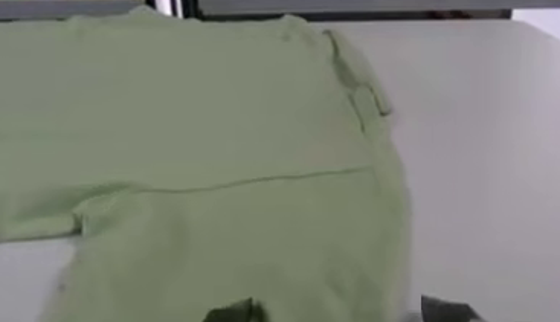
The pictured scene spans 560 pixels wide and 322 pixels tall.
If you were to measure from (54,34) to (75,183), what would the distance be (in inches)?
12.58

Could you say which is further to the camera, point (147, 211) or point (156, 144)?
point (156, 144)

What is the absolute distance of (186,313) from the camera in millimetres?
230

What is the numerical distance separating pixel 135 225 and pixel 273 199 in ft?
0.26

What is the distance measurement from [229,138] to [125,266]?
148mm

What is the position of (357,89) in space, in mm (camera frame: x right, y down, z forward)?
(69, -62, 449)

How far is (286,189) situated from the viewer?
319 mm

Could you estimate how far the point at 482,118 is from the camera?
41.1cm

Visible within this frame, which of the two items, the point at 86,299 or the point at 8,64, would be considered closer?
the point at 86,299

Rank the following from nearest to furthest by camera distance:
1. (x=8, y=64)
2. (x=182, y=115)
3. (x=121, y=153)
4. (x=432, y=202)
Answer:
(x=432, y=202) → (x=121, y=153) → (x=182, y=115) → (x=8, y=64)

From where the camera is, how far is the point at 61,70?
0.49 m

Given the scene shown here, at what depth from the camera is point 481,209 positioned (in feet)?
0.98

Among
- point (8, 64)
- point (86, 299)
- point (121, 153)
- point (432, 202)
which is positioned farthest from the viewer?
point (8, 64)

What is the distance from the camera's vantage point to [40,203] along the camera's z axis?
0.31 m

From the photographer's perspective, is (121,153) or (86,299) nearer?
(86,299)

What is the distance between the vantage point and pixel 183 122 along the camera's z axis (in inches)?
15.79

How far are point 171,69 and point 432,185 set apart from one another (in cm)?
28.5

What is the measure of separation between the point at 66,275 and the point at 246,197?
0.11m

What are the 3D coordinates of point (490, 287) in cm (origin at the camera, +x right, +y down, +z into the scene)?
(10.6, 6.3, 24.1)

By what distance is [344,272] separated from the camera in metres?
0.25

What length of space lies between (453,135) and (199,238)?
21.9cm

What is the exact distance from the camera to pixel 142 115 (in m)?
0.41

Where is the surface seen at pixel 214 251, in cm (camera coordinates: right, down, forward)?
(-3.4, 4.7, 26.6)
